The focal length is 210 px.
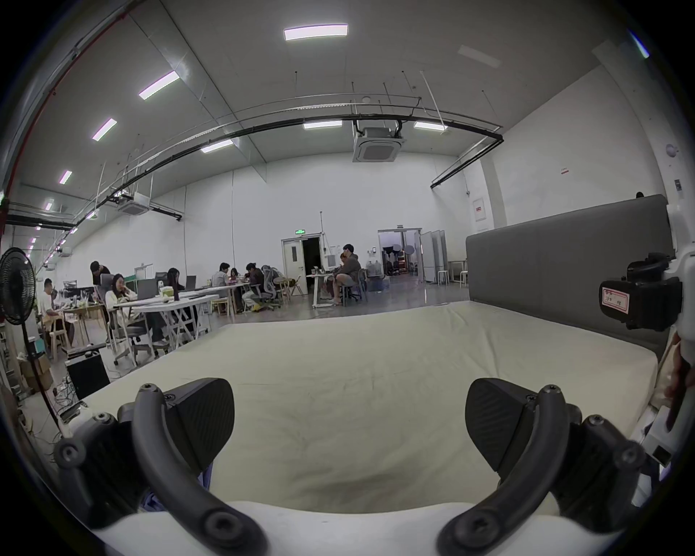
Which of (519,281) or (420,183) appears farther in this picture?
(420,183)

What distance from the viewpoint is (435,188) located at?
7.395m

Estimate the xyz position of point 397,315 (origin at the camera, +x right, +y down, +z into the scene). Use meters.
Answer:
(0.340, 0.250, 1.368)

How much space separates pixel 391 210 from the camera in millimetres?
7347

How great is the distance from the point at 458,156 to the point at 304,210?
7.091 meters

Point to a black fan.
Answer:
(14, 290)

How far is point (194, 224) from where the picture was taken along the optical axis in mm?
6684

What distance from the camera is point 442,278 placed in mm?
6497

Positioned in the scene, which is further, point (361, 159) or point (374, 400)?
point (361, 159)

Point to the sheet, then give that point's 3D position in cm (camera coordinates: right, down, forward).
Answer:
(337, 376), at (-3.4, 32.3, 63.2)

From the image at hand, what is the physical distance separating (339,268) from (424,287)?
3.239 metres

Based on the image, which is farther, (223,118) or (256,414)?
(223,118)

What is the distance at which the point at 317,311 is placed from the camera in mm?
4291

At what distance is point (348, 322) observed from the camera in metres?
1.323

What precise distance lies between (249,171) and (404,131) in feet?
19.427

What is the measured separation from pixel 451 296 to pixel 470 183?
231.68 inches

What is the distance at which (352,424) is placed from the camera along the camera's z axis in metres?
0.398

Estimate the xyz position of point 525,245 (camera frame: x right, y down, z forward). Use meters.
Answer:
(0.953, -0.178, 0.828)

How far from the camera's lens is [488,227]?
6.556 meters
